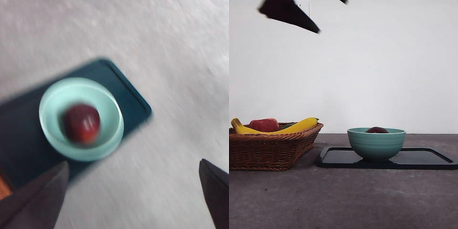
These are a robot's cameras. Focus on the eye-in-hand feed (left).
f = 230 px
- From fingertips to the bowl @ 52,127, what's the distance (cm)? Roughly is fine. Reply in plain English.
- Close to 27 cm.
